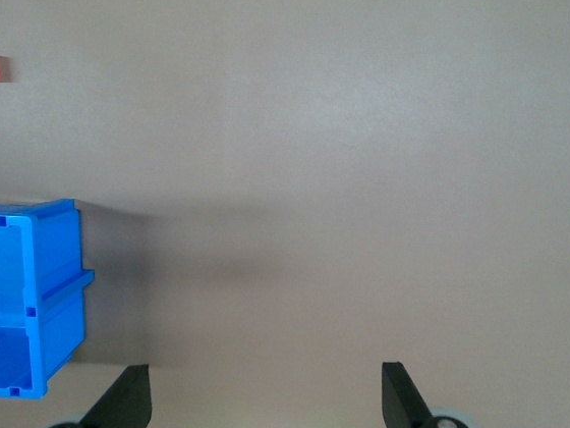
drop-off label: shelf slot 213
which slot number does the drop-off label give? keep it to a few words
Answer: shelf slot 213
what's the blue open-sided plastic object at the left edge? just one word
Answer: bin
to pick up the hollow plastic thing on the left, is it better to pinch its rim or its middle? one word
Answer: rim
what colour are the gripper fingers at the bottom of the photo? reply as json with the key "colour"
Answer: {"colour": "black"}
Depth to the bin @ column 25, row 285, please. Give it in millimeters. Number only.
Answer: 486
